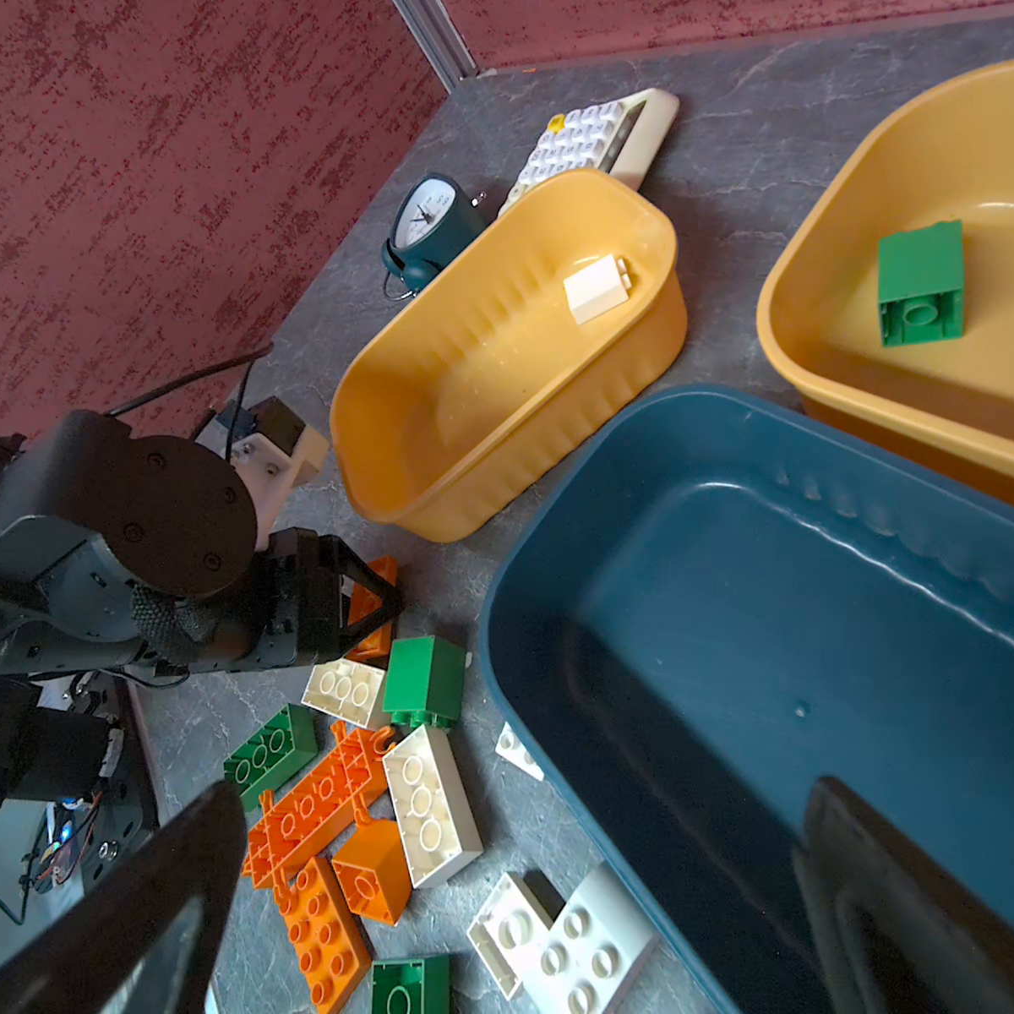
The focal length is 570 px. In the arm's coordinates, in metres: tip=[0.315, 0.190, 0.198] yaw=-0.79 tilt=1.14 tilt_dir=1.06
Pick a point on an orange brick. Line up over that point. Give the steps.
Orange brick: pixel (322, 927)
Where the gripper would land: (747, 876)
Error right in the image ≈ -0.220 m
Error up in the image ≈ -0.019 m
Image right, in the arm's axes = (cos(yaw), sin(yaw)) = (cos(-0.79), sin(-0.79)) = (0.704, -0.710)
Image up, in the arm's axes = (-sin(yaw), cos(yaw)) = (0.710, 0.704)
Move = error right * image right + error up * image up = -0.220 * (0.704, -0.710) + (-0.019) * (0.710, 0.704) = (-0.168, 0.143) m
Target = tip + move = (0.315, 0.190) + (-0.168, 0.143) = (0.147, 0.333) m
Length of the move = sqrt((-0.168)^2 + 0.143^2) = 0.221 m
Lined up before moving (within 0.02 m)? 0.221 >= 0.02, so no
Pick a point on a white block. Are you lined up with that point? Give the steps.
White block: pixel (423, 779)
Where the gripper would land: (747, 876)
Error right in the image ≈ -0.152 m
Error up in the image ≈ 0.042 m
Image right, in the arm's axes = (cos(yaw), sin(yaw)) = (cos(-0.79), sin(-0.79)) = (0.704, -0.710)
Image up, in the arm's axes = (-sin(yaw), cos(yaw)) = (0.710, 0.704)
Move = error right * image right + error up * image up = -0.152 * (0.704, -0.710) + 0.042 * (0.710, 0.704) = (-0.077, 0.137) m
Target = tip + move = (0.315, 0.190) + (-0.077, 0.137) = (0.238, 0.327) m
Length of the move = sqrt((-0.077)^2 + 0.137^2) = 0.157 m
Lined up (within 0.02 m)? 0.157 >= 0.02, so no
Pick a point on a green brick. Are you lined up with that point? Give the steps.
Green brick: pixel (423, 688)
Where the gripper would land: (747, 876)
Error right in the image ≈ -0.146 m
Error up in the image ≈ 0.083 m
Image right, in the arm's axes = (cos(yaw), sin(yaw)) = (cos(-0.79), sin(-0.79)) = (0.704, -0.710)
Image up, in the arm's axes = (-sin(yaw), cos(yaw)) = (0.710, 0.704)
Move = error right * image right + error up * image up = -0.146 * (0.704, -0.710) + 0.083 * (0.710, 0.704) = (-0.044, 0.162) m
Target = tip + move = (0.315, 0.190) + (-0.044, 0.162) = (0.271, 0.352) m
Length of the move = sqrt((-0.044)^2 + 0.162^2) = 0.168 m
Lined up (within 0.02 m)? 0.168 >= 0.02, so no
